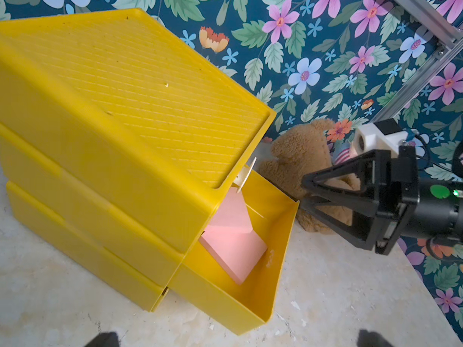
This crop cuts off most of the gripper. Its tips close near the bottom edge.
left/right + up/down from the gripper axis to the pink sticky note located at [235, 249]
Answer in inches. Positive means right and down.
-0.4, 4.6
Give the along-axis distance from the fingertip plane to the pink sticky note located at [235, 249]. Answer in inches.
8.3
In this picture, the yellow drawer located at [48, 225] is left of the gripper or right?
left
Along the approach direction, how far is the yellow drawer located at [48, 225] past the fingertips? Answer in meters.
0.181
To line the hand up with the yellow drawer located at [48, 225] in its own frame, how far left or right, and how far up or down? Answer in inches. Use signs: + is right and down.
-8.6, 2.5
